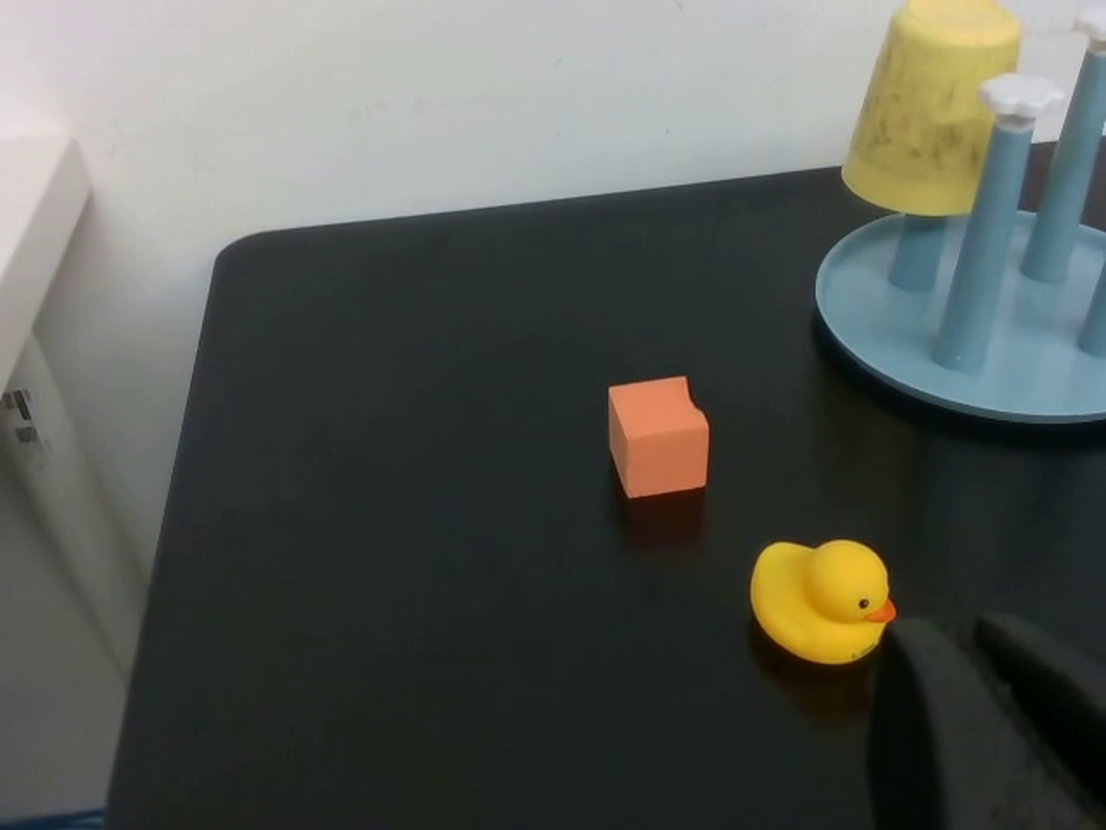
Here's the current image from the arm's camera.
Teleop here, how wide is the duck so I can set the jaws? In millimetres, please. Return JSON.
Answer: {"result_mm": 51}
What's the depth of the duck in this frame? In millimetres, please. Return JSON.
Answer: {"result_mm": 388}
